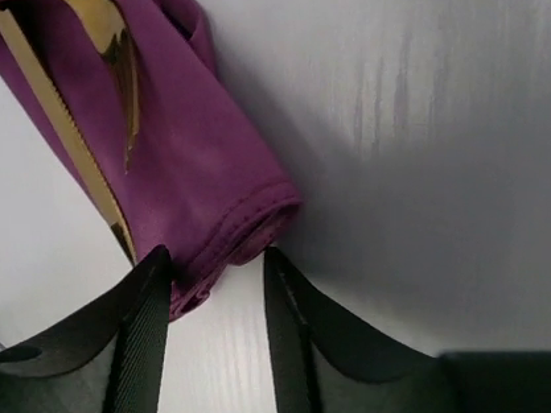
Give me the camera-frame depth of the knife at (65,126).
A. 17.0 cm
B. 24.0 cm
A. 17.0 cm

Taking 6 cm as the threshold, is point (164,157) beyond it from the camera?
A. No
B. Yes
B. Yes

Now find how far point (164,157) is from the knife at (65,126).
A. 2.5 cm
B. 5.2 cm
B. 5.2 cm

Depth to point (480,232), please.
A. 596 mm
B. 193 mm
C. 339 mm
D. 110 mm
D. 110 mm

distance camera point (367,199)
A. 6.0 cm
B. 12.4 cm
B. 12.4 cm

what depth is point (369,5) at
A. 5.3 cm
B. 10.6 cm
B. 10.6 cm

